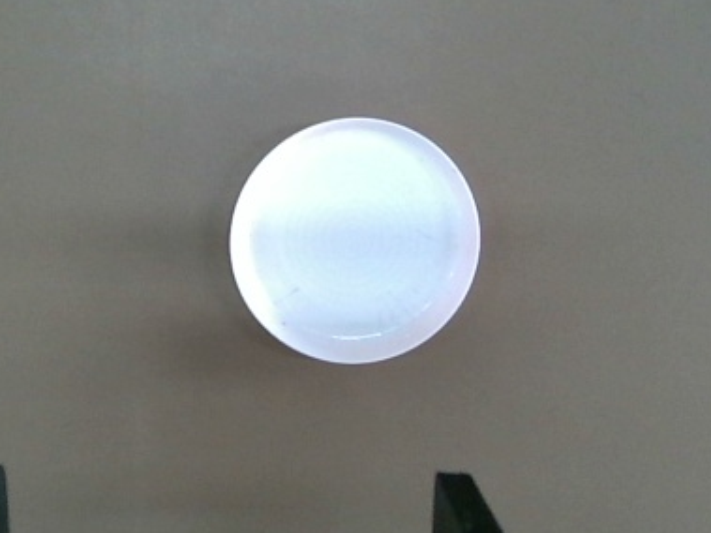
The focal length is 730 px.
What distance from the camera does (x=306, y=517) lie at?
1.981 ft

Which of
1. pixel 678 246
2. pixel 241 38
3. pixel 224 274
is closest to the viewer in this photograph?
pixel 241 38

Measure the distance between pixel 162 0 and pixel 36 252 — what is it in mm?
211

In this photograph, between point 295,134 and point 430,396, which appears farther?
point 430,396

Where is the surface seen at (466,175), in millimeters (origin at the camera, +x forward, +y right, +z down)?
(559, 82, -70)

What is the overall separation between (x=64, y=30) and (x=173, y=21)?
8.0 cm

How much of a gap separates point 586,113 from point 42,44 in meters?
0.41

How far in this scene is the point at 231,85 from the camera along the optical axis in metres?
0.52

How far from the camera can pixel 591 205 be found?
57.7cm

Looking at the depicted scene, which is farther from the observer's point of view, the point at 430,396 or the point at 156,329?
the point at 430,396

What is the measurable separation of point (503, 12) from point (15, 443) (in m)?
0.50

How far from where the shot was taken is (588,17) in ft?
1.79

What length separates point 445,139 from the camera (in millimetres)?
552

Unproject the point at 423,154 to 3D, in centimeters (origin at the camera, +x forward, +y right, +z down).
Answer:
(54.0, 4.9, -8.3)

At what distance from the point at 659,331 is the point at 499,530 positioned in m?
0.52

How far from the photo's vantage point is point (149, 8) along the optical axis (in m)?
0.50

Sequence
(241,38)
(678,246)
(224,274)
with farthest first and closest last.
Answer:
(678,246), (224,274), (241,38)

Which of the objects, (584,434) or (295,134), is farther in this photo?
(584,434)

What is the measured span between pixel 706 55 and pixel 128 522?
0.58m

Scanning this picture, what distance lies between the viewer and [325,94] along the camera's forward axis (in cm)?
53.3

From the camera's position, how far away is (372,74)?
535mm

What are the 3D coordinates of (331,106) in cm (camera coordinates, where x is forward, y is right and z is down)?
(53.6, -1.9, -11.9)

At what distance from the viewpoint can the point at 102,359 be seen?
55.5cm
